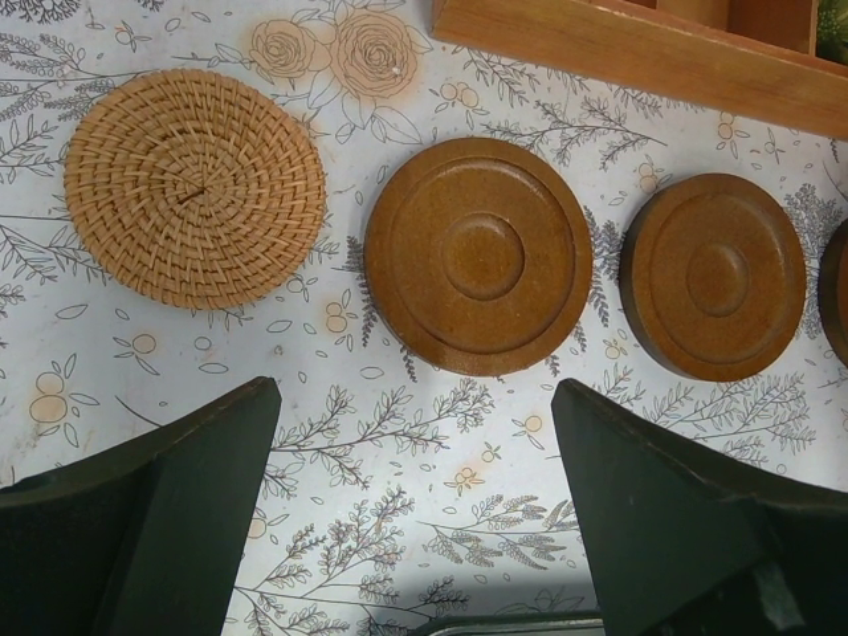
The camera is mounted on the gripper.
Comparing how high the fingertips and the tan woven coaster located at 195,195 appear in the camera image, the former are lower.
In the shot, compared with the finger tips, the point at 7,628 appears lower.
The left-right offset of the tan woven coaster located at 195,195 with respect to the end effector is 4 inches left.
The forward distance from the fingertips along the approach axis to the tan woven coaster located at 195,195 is 4 inches.
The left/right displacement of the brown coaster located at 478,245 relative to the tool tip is 1 inch right.
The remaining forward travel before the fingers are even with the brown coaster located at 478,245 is 4 inches.
